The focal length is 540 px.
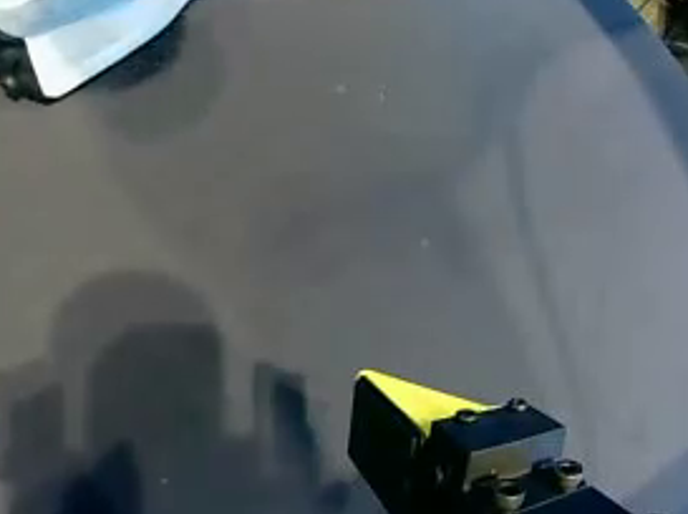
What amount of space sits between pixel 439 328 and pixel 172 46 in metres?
0.18

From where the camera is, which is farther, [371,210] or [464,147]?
[464,147]

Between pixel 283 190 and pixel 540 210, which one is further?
pixel 540 210

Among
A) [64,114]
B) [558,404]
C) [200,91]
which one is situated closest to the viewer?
[64,114]

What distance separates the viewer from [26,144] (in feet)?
0.66

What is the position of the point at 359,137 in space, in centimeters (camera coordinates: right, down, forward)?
(0.8, -5.6, 25.3)

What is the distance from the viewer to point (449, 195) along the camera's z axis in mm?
262

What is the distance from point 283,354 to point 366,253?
0.190 feet

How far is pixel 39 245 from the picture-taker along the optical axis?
0.637 ft

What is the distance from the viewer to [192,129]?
0.23 meters

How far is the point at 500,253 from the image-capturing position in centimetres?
26.4

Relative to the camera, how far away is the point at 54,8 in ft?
0.55

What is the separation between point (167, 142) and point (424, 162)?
0.12 metres

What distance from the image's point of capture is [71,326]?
19.2 cm

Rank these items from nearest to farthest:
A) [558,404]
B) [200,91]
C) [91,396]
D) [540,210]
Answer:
[91,396], [200,91], [558,404], [540,210]

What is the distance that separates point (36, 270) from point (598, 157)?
317mm

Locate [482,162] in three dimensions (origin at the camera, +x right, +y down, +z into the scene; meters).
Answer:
(0.075, -0.046, 0.274)

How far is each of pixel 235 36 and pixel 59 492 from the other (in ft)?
0.74

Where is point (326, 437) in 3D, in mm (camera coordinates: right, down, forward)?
(-4, 75, 217)

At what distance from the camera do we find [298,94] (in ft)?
0.82

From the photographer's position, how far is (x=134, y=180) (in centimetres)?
21.4

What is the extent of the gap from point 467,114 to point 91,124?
0.19m

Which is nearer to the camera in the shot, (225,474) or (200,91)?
(225,474)
